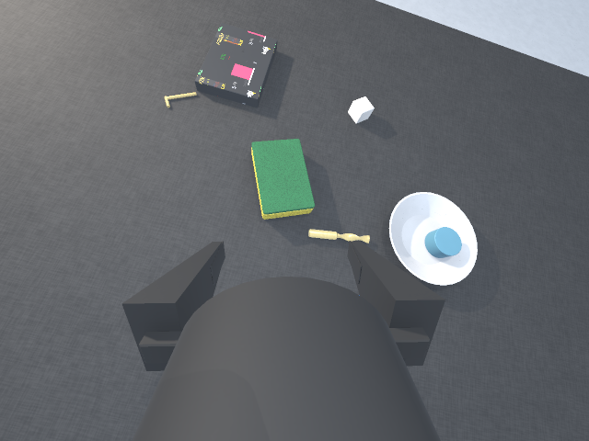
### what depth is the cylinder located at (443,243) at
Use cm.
36.2 centimetres

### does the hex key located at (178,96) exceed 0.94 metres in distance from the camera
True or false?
false

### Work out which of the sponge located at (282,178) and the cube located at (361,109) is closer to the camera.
the sponge

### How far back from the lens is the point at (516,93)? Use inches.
21.1 inches

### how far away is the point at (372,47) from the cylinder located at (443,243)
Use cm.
41.5 centimetres

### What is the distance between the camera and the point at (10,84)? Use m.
0.362 metres

